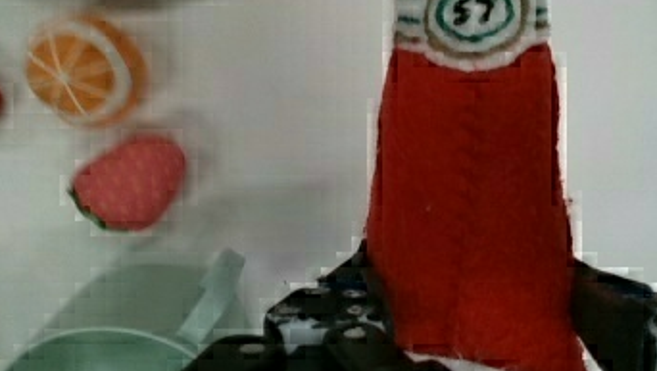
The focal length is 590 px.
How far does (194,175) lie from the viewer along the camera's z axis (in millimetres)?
328

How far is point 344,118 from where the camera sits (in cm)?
31.2

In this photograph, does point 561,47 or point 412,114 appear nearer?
point 412,114

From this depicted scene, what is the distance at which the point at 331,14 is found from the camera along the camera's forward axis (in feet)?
1.03

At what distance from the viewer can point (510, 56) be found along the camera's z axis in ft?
0.44

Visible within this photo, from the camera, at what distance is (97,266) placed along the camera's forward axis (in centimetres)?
34.8

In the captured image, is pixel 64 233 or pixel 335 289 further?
pixel 64 233

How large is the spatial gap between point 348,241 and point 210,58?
124 mm

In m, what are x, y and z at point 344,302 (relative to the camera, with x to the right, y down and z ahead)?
(0.003, 0.024, 0.123)

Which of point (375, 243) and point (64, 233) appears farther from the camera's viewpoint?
point (64, 233)

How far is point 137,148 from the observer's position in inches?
11.99

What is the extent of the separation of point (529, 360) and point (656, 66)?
229mm

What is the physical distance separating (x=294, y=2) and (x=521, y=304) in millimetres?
228

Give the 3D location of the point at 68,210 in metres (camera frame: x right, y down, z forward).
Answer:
(-0.147, 0.014, 0.343)

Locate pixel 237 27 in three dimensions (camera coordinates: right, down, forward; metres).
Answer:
(-0.049, -0.085, 0.319)

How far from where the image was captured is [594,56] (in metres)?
0.30

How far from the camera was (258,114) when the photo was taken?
0.32m

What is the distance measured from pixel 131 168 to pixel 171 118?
43 millimetres

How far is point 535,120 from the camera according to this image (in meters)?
0.14

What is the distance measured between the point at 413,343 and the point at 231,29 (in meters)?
0.23
